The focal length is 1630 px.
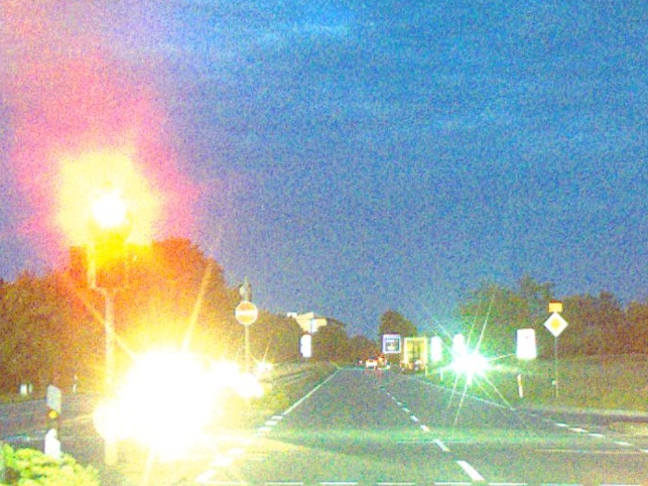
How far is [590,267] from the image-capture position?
5600cm

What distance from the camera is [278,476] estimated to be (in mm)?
21170

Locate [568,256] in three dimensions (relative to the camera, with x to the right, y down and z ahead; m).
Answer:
(8.49, 0.46, 56.23)

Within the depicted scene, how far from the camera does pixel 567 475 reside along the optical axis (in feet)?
71.1

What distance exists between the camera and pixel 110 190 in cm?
2123

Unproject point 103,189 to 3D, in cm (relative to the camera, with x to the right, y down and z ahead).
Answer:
(-284, -66, 2126)

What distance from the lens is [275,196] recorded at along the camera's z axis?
150 feet

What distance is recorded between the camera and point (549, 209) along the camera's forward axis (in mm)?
56404

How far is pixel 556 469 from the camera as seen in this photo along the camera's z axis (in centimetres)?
2269

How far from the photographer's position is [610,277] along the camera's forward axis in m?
55.9

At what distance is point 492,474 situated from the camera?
21.7m
